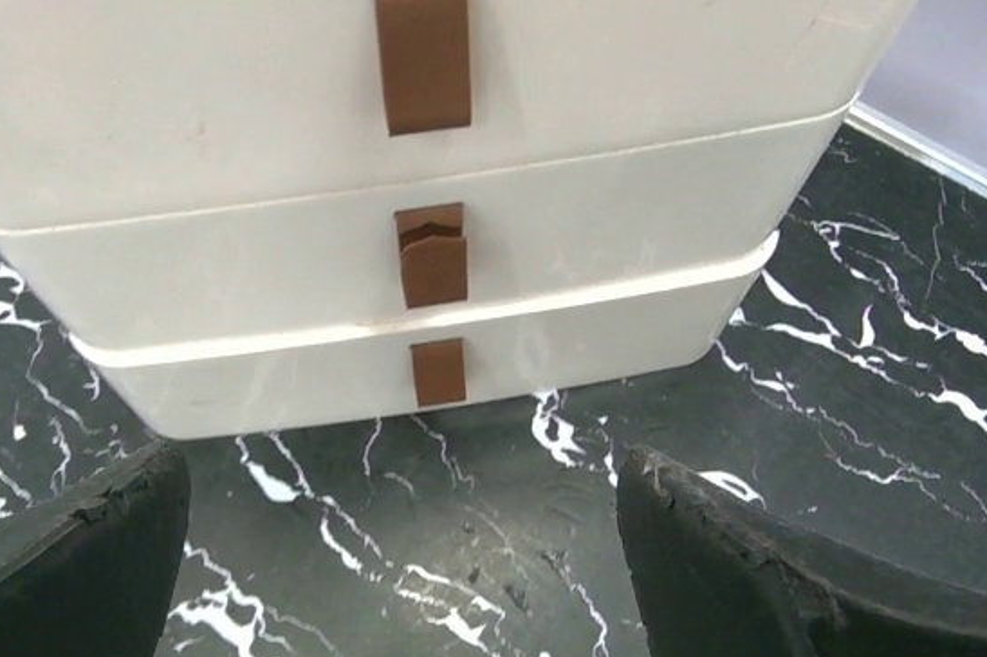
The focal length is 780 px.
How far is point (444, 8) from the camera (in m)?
0.17
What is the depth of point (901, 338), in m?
0.36
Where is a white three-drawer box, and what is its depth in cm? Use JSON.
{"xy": [378, 170], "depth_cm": 21.1}
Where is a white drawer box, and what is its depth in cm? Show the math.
Position in the image: (637, 325)
Opposite edges: (124, 397), (739, 301)
Size in pixels = √((739 - 124)² + (397 - 301)²) = 622 px
Real size ≈ 24.6 cm
Depth = focal length · real size / size in pixels = 780 · 24.6 / 622 = 30.8 cm
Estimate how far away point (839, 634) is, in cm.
7.3
